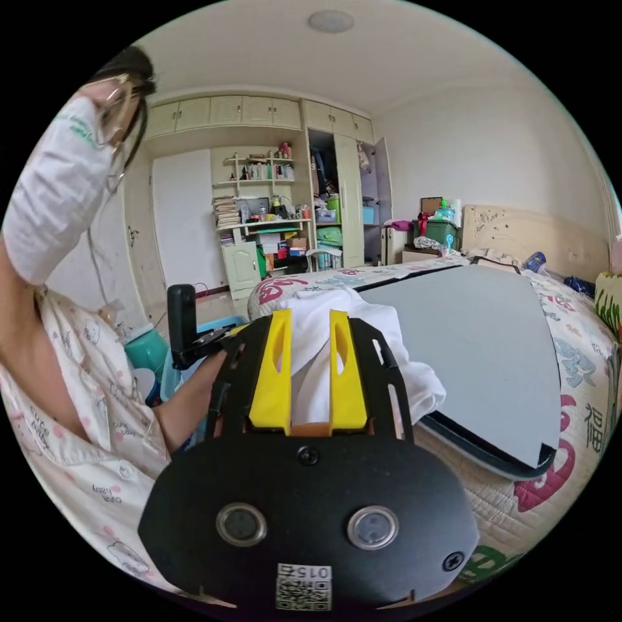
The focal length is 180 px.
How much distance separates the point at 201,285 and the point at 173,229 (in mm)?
1249

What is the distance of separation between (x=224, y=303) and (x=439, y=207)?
157.47 inches

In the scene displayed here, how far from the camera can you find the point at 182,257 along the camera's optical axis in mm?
2927

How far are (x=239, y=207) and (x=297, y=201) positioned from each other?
1194mm

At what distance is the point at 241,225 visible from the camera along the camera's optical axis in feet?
8.391

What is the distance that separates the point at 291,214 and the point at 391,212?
2.066m

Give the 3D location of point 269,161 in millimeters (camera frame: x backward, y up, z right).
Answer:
(-2765, 3028, -735)

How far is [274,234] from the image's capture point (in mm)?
3197

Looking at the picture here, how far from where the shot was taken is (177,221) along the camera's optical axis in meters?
2.651

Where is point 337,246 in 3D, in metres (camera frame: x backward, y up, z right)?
(-3.454, 1.383, 0.595)

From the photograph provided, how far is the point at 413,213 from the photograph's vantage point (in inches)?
114.18

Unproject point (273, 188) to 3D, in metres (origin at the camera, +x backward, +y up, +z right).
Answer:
(-3.029, 2.481, -0.657)

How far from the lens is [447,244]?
2062mm

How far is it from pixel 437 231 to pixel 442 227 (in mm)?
107

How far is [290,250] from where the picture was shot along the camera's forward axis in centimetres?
317.3

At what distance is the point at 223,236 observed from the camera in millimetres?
2661

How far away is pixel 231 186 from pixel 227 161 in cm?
57.4

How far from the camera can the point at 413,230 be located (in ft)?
9.025
